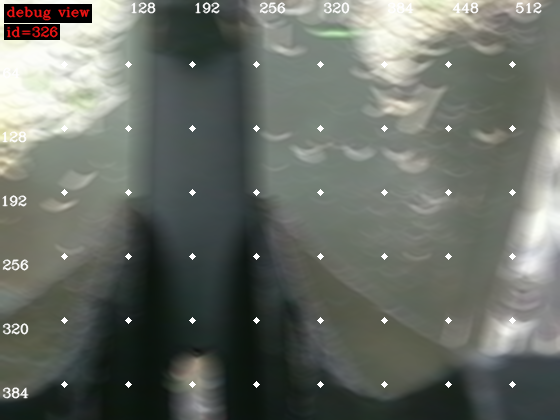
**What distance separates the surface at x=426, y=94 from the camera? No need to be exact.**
Roughly 10 inches from the viewpoint.

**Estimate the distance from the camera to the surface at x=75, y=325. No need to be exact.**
The depth is 3 inches.

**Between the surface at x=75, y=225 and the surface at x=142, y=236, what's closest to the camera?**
The nearer one is the surface at x=142, y=236.

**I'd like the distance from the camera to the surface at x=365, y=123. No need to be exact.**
Somewhere near 10 inches.

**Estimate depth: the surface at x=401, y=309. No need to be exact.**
Estimated at 11 inches.

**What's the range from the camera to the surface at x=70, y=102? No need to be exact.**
Maybe 11 inches.

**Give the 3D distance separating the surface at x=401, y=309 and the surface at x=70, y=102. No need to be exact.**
~6 inches

